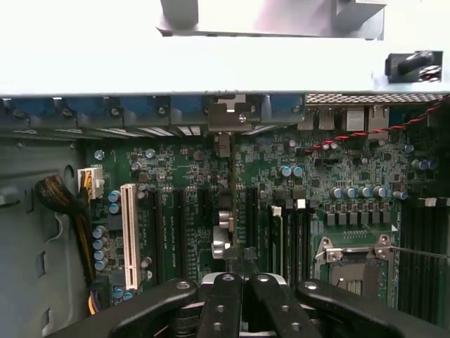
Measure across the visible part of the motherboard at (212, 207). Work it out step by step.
Actual span ~ 27.5 cm
Edge pixels: (91, 207), (401, 207)
Apparent span = 401 - 91 = 310 px
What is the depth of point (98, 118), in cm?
12.2
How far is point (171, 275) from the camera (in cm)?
23.9
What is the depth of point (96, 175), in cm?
21.5
